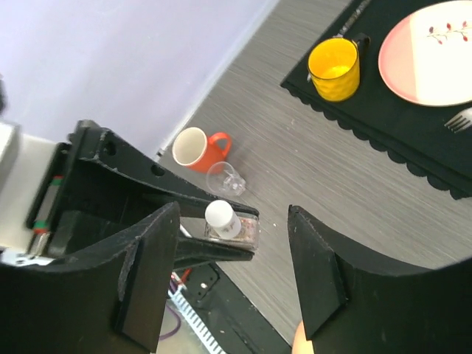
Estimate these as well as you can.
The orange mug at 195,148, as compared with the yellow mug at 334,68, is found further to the left in the image.
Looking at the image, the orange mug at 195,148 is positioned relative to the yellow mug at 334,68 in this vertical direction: down.
